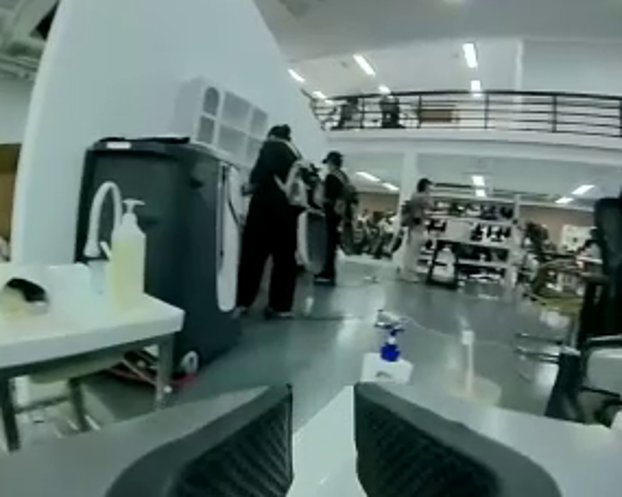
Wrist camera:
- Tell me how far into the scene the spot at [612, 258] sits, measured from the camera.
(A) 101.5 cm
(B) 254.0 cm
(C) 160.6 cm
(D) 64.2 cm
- A
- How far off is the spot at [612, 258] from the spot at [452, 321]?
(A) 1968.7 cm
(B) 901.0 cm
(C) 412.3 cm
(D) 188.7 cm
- D
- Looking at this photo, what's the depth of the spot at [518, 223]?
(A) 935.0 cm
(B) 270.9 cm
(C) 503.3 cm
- C
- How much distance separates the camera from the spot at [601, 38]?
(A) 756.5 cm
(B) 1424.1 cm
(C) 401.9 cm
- C
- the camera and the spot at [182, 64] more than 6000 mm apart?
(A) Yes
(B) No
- B
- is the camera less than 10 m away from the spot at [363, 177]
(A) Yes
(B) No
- A
